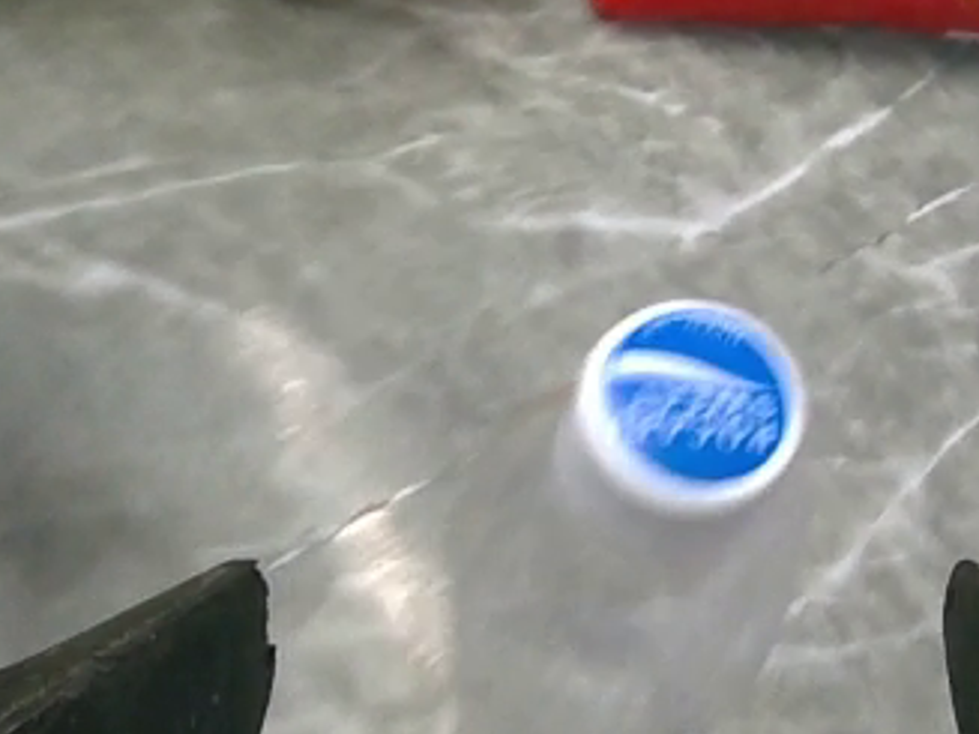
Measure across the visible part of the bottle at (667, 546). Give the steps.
Actual span ≈ 10.6 cm
Edge pixels: (456, 546), (797, 546)
Apparent span = 797 - 456 = 341 px
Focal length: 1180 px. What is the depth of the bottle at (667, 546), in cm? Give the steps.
Distance from the camera = focal length · actual span / apparent span = 1180 · 10.6 / 341 = 36.7 cm
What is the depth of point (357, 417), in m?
0.367
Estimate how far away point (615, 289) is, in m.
0.396
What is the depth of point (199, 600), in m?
0.128
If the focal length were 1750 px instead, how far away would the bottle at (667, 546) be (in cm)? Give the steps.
Distance from the camera = focal length · actual span / apparent span = 1750 · 10.6 / 341 = 54.4 cm
